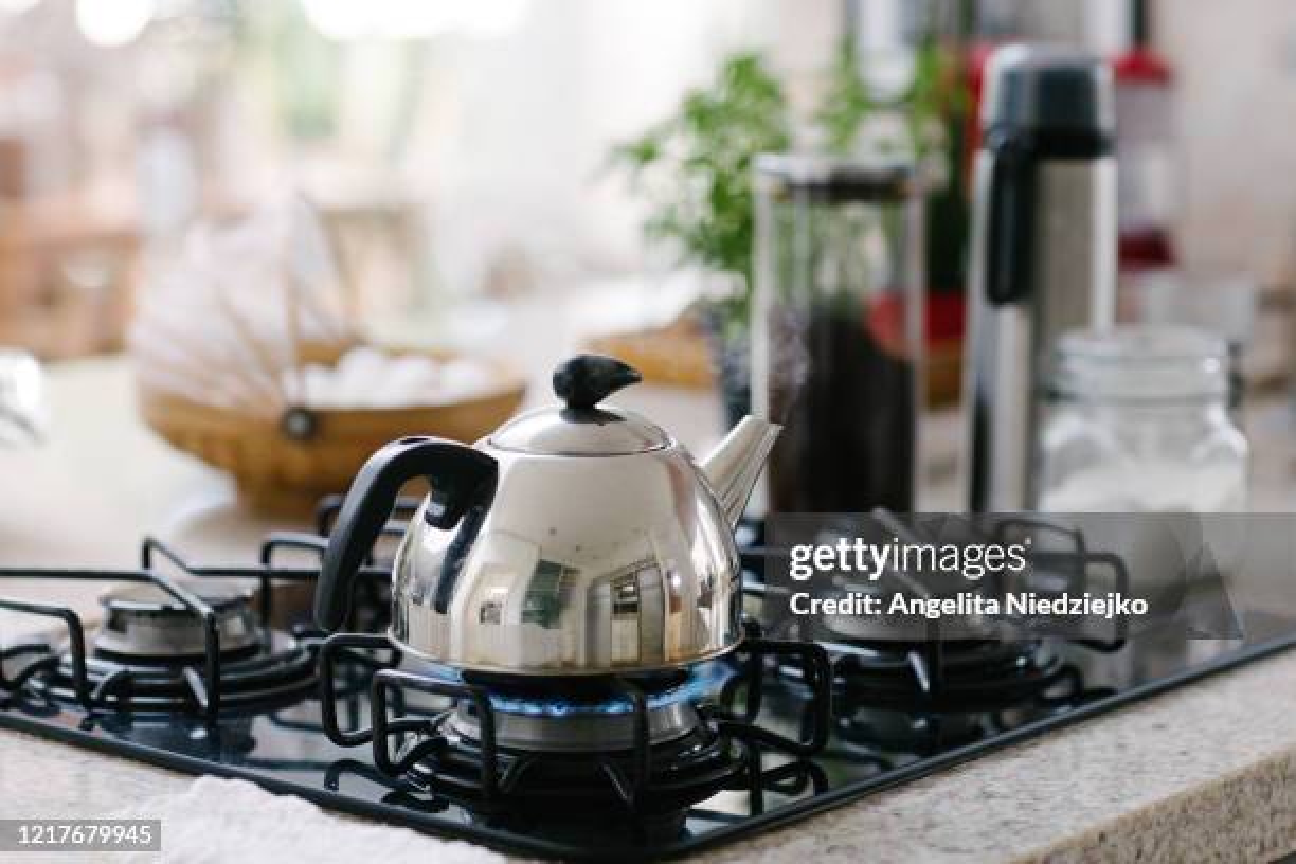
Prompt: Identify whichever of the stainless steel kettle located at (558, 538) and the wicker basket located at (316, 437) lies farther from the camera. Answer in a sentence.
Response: Checking the stainless steel kettle located at (558, 538) against the wicker basket located at (316, 437), the farther from the camera turns out to be the wicker basket.

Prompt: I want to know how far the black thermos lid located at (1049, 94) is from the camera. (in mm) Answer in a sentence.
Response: In this image, the depth of the black thermos lid located at (1049, 94) is roughly 2043 millimeters.

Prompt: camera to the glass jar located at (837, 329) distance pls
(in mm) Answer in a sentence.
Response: The distance between the lens and the glass jar located at (837, 329) is 2057 millimeters.

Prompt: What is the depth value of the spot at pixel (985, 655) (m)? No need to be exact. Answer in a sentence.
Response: In this image, the depth of the spot at pixel (985, 655) is roughly 1.72 meters.

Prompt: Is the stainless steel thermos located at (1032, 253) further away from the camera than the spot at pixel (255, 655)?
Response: yes

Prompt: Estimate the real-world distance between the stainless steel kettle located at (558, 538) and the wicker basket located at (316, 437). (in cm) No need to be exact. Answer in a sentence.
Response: The segment joining the stainless steel kettle located at (558, 538) and the wicker basket located at (316, 437) has a length of 61 centimeters.

